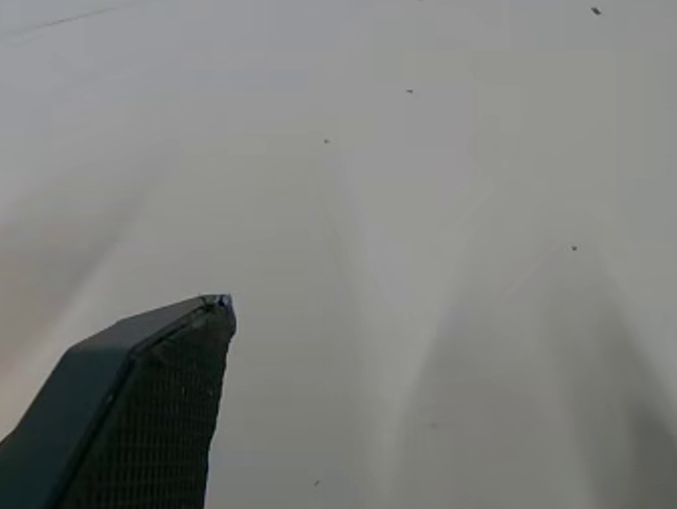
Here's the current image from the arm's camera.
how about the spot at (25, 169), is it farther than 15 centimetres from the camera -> Yep.
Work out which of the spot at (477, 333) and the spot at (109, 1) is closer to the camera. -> The spot at (477, 333).
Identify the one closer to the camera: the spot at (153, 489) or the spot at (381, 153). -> The spot at (153, 489).
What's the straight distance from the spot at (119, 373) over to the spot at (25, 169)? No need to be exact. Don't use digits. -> Fourteen centimetres.
